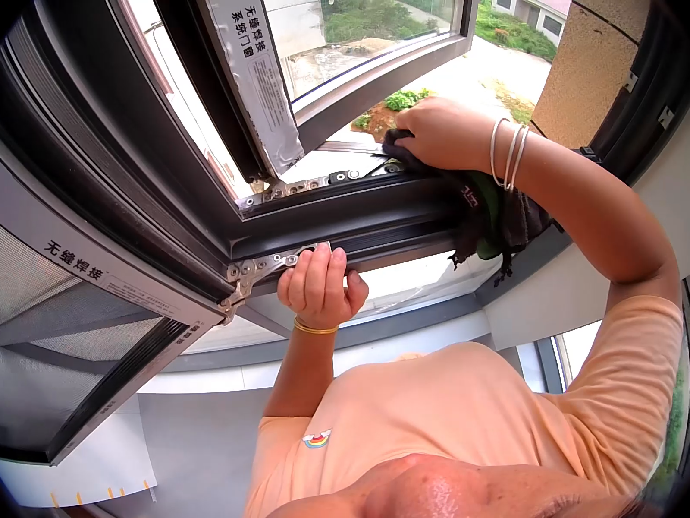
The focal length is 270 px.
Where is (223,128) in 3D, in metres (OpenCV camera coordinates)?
(-0.122, -0.132, 0.222)

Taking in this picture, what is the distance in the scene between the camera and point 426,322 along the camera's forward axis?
1016mm

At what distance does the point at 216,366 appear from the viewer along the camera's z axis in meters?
1.004

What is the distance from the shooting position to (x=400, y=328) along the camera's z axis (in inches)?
40.15

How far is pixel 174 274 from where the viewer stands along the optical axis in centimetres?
18.4

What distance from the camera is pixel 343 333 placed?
1014 mm

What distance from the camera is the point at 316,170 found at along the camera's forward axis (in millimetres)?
575

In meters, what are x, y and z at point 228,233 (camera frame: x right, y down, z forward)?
(-0.134, -0.030, 0.284)

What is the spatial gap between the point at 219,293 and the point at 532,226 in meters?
0.368

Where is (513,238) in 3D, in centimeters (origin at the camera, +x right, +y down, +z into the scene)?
(18.9, -2.3, 25.4)

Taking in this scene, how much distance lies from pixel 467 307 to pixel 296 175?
86.8 centimetres

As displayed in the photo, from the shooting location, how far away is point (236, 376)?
3.305 ft

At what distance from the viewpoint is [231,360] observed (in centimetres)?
100.6

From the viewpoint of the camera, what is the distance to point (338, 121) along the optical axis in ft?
0.998

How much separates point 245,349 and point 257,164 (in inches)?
36.22

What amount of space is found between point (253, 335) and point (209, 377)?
0.336 m

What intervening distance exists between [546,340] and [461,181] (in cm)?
111.7
